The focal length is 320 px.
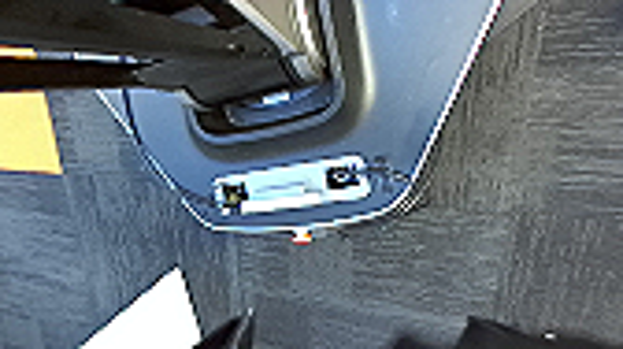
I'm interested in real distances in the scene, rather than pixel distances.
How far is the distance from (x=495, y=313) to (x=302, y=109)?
0.59m

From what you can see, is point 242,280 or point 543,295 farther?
point 242,280

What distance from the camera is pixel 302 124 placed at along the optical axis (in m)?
0.39

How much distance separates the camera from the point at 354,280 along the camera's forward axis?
75.0cm

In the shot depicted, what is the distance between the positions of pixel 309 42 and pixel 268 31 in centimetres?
6.0

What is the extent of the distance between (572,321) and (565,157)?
32.2 cm

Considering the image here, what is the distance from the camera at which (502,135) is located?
577 millimetres

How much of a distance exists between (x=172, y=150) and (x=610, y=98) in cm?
69.2

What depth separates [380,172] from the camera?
0.39 metres

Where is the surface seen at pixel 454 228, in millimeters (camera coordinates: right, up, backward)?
(303, -102, -646)

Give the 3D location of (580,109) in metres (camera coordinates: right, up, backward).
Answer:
(0.459, 0.112, -0.531)

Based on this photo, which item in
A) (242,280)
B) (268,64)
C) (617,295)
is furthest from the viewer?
(242,280)

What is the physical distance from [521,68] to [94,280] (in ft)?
4.26

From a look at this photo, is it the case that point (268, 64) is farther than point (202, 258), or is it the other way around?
point (202, 258)

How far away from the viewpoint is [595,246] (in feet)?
1.88

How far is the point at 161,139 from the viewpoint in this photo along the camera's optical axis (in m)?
0.48

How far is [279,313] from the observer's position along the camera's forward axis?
2.777 feet

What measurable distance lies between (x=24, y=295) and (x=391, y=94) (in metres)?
1.56

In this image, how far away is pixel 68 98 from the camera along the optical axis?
2.959 ft

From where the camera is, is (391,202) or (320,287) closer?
(391,202)

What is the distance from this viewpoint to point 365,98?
376mm

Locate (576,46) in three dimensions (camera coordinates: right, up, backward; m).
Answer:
(0.437, 0.209, -0.512)

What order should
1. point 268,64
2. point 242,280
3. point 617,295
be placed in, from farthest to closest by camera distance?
1. point 242,280
2. point 617,295
3. point 268,64
